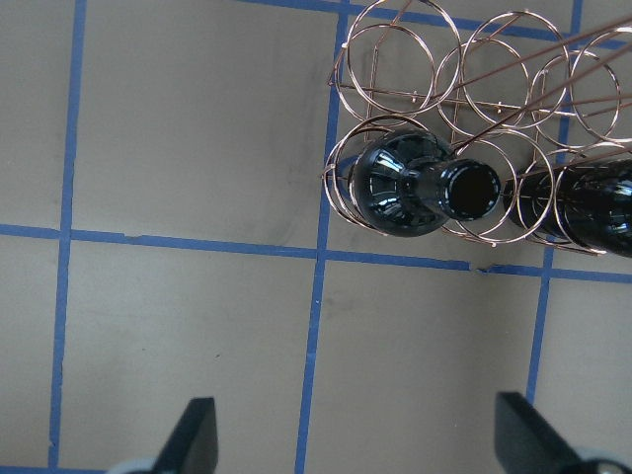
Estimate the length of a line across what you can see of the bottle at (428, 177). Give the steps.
Physical size ≈ 6.7 cm
Opposite edges: (395, 235), (448, 143)
Apparent size = √((448 - 395)² + (235 - 143)²) = 106 px
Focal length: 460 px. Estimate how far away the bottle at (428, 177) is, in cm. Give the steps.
Depth = focal length · physical size / apparent size = 460 · 6.7 / 106 = 29.1 cm
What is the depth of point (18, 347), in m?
0.438
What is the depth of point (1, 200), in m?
0.426
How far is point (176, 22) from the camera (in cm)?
42.6
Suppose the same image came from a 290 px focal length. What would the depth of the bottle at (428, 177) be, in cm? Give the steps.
Depth = focal length · physical size / apparent size = 290 · 6.7 / 106 = 18.3 cm
